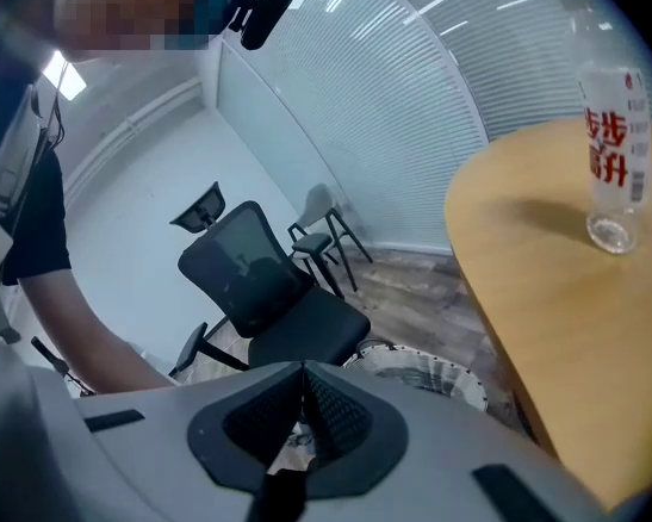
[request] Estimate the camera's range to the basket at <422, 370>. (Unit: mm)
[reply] 482 mm
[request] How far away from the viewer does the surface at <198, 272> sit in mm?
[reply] 774 mm
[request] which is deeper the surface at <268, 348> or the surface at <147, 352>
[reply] the surface at <147, 352>
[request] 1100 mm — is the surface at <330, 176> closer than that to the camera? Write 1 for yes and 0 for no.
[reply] 0
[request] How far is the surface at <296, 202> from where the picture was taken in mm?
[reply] 2360 mm
